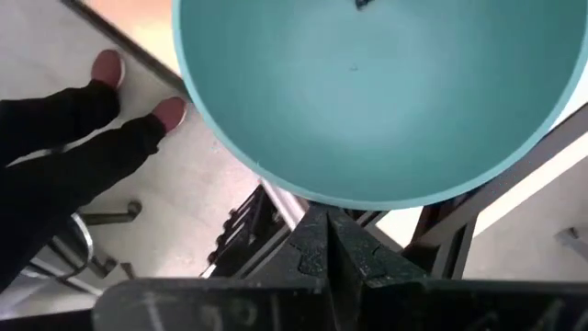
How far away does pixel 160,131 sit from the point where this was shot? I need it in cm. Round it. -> 104
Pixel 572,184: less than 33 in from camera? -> No
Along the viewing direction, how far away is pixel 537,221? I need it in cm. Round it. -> 124
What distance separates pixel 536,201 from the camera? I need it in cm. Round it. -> 121
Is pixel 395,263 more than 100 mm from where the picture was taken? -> No
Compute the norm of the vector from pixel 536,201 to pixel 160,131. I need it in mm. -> 1511
